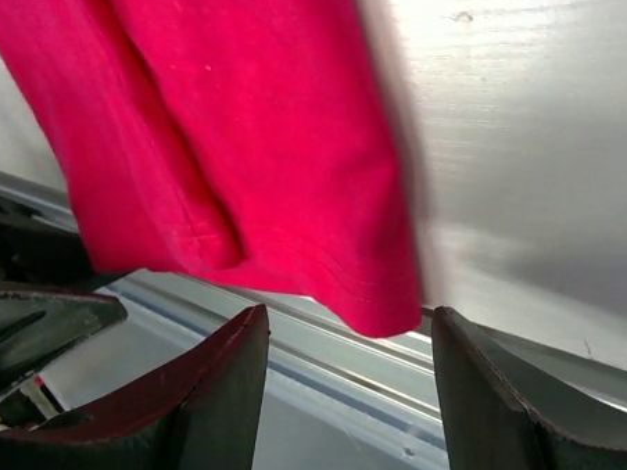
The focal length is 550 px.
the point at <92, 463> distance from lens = 5.1 centimetres.
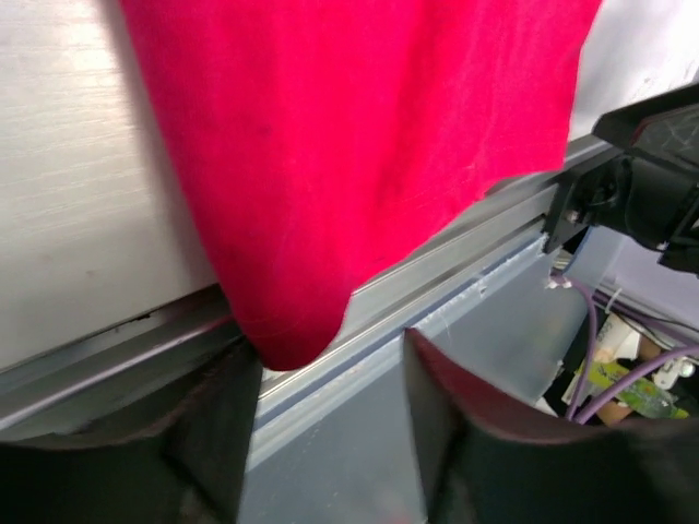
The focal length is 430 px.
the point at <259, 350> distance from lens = 13.5 centimetres.
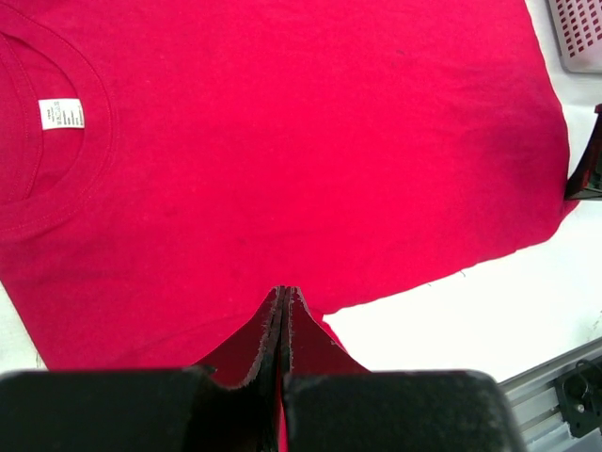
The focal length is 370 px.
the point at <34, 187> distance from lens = 26.9 centimetres.
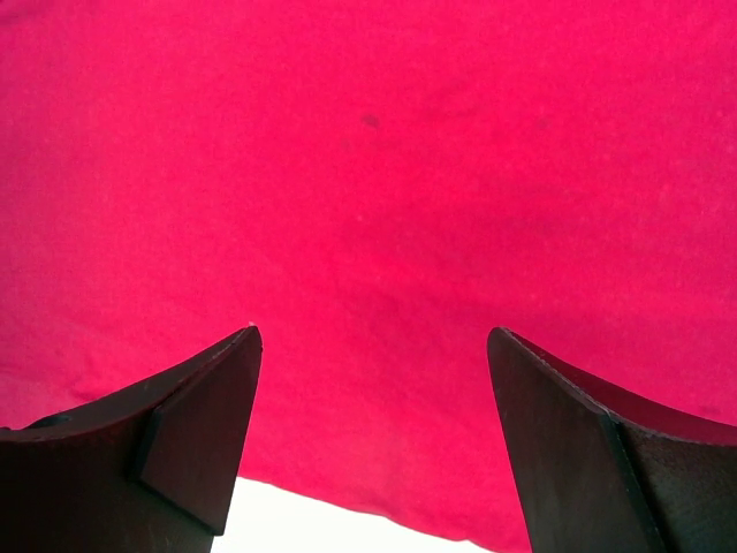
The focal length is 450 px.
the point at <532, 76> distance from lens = 23.6 centimetres.
